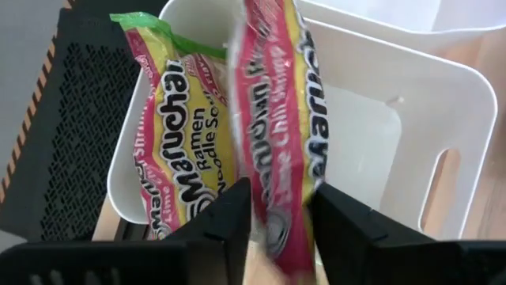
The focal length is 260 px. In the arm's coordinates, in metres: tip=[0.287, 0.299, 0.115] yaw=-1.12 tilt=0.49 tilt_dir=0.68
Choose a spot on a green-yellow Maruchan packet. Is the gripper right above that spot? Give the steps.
Green-yellow Maruchan packet: pixel (183, 134)
Spot straight below the gripper: (279, 190)
Error right in the image ~ -0.049 m
Error up in the image ~ 0.028 m
Image right, in the arm's axes = (cos(yaw), sin(yaw)) = (cos(-1.12), sin(-1.12)) = (0.436, -0.900)
Image up, in the arm's axes = (-sin(yaw), cos(yaw)) = (0.900, 0.436)
Move = error right * image right + error up * image up = -0.049 * (0.436, -0.900) + 0.028 * (0.900, 0.436) = (0.004, 0.056) m
Goal = tip + move = (0.287, 0.299) + (0.004, 0.056) = (0.291, 0.355) m
Length of the move = sqrt(0.004**2 + 0.056**2) = 0.056 m
Lined up (within 0.02 m)? 0.056 >= 0.02, so no
